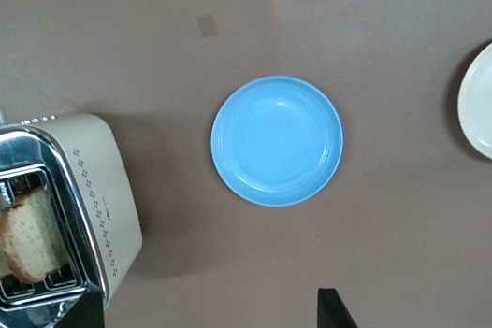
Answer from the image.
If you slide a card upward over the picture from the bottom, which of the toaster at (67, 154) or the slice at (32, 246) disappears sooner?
the slice
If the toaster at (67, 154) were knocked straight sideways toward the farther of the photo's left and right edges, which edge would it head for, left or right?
right
